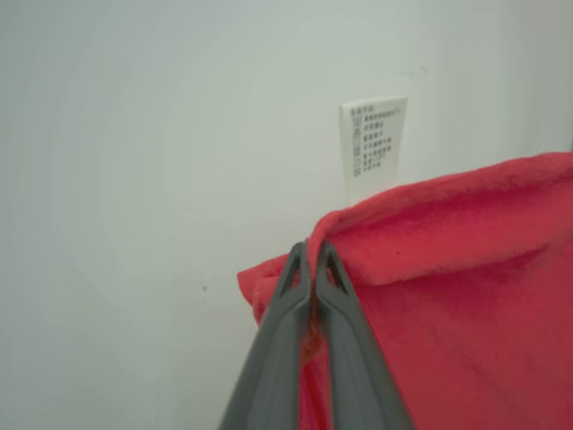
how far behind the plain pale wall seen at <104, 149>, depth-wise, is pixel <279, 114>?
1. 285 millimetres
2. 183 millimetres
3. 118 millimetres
3

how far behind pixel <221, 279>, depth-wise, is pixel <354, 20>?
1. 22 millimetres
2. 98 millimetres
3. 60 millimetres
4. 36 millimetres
3

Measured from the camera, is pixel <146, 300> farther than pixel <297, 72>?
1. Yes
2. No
2

